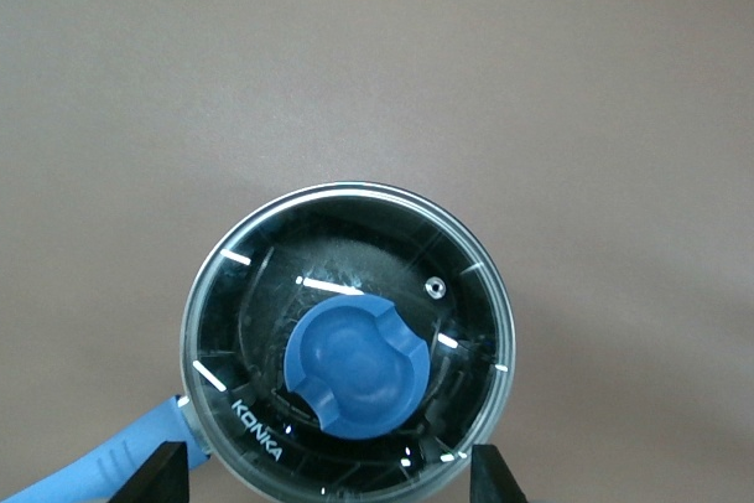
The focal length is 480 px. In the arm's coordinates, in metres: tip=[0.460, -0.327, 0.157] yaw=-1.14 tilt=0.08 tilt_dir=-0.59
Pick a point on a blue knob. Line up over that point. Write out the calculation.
Blue knob: at (355, 366)
Going straight down, the gripper lands at: (331, 419)
Gap right in the image: about 0.011 m
Gap up in the image: about 0.020 m
Image right, in the arm's axes = (cos(yaw), sin(yaw)) = (cos(-1.14), sin(-1.14)) = (0.418, -0.909)
Image up, in the arm's axes = (-sin(yaw), cos(yaw)) = (0.909, 0.418)
Move = gap right * image right + gap up * image up = 0.011 * (0.418, -0.909) + 0.020 * (0.909, 0.418) = (0.023, -0.002) m
Target = tip + move = (0.460, -0.327) + (0.023, -0.002) = (0.483, -0.329) m
Distance to move = sqrt(0.023^2 + (-0.002)^2) = 0.023 m
Lined up before moving (within 0.02 m)? 0.023 >= 0.02, so no
